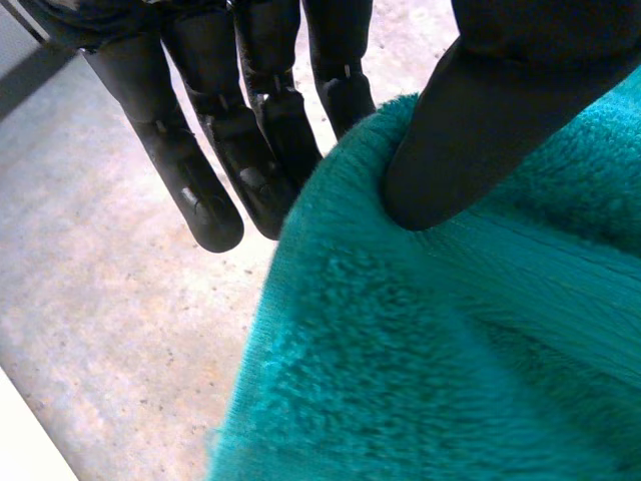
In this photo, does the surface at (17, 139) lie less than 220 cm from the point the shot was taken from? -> Yep.
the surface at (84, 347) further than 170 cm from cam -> Nope.
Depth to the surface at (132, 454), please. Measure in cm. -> Approximately 64.0 cm.
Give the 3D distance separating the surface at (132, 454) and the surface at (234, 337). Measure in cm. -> Approximately 24.9 cm.
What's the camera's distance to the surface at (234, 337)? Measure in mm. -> Approximately 674 mm.
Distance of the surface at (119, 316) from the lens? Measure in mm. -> Approximately 731 mm.
